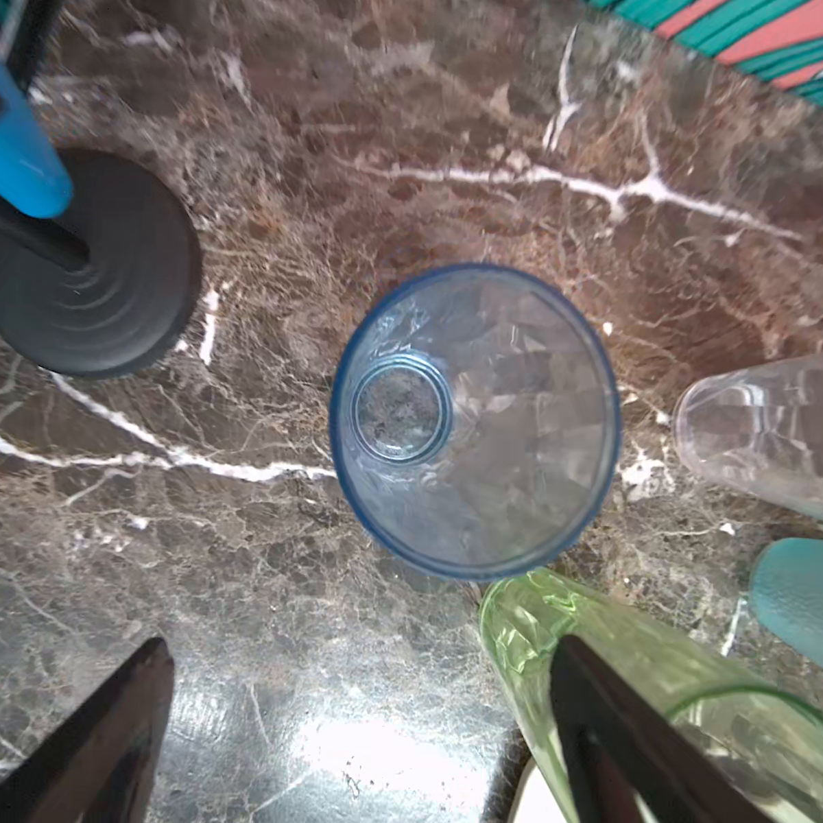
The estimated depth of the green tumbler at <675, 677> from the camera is 14 cm.
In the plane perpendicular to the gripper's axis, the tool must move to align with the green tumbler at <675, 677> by 10 cm right and 5 cm down.
